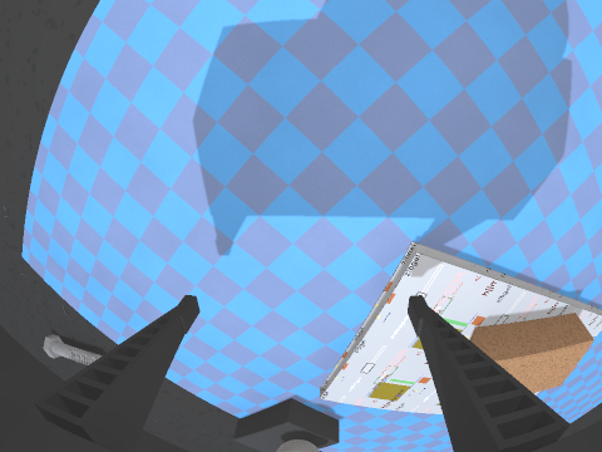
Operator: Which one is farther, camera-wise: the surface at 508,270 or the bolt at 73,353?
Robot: bolt at 73,353
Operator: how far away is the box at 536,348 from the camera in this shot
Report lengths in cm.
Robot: 10.5
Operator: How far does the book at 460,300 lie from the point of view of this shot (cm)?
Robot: 12.0
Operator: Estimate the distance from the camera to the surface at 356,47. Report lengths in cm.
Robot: 8.7
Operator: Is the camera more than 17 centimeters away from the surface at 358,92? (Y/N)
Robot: N.
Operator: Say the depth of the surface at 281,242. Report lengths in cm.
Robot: 12.6
